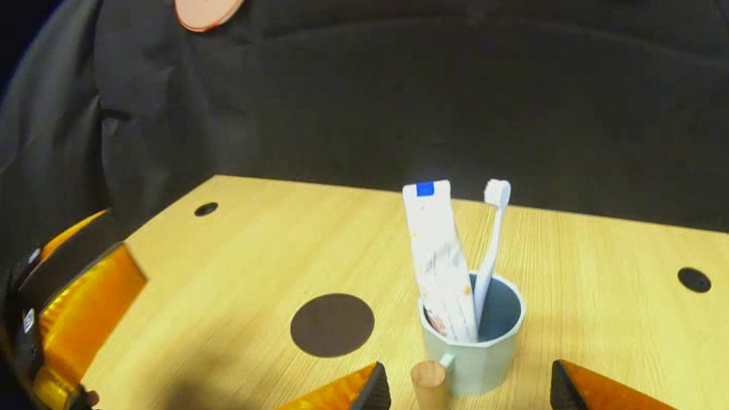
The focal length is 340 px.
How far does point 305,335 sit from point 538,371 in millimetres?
257

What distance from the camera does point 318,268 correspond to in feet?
1.517

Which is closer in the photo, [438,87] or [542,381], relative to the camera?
[542,381]

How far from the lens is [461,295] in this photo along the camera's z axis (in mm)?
206

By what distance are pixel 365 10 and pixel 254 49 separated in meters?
0.216

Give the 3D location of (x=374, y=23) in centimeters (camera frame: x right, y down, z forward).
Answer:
(-0.6, -26.2, 36.9)

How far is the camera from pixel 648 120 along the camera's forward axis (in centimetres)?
28.0

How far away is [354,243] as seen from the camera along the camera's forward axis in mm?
498

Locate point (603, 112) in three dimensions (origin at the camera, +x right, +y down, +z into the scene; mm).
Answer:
(277, -137, 311)

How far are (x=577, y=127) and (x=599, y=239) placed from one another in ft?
0.654

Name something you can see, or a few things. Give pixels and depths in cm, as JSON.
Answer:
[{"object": "cup", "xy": [476, 352], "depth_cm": 20.1}, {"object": "coaster", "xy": [331, 325], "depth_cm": 36.2}]

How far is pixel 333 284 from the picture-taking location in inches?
16.84

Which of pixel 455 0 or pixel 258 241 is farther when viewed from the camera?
pixel 258 241

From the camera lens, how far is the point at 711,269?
272mm

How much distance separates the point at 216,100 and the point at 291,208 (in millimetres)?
298

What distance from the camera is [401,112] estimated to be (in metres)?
0.457

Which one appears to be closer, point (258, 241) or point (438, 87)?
point (438, 87)

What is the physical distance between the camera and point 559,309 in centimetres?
31.0
